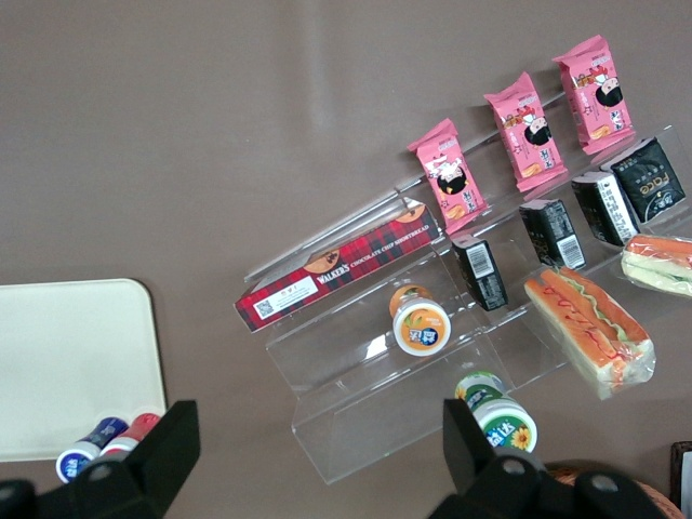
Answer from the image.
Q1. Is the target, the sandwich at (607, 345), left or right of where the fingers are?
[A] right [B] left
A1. [A]

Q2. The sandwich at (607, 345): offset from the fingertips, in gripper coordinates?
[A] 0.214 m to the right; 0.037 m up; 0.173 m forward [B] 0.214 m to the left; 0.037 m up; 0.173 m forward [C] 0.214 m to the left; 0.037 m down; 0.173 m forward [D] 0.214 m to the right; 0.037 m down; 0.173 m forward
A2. [D]

